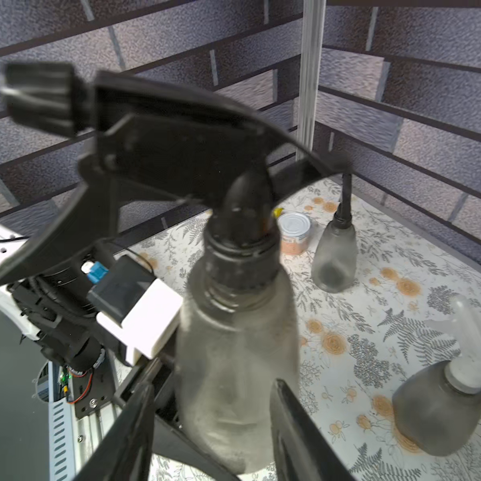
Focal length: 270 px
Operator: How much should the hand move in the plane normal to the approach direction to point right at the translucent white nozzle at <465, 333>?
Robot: 261mm to the right, 112mm down
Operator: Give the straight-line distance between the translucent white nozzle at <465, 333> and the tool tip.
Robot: ~320mm
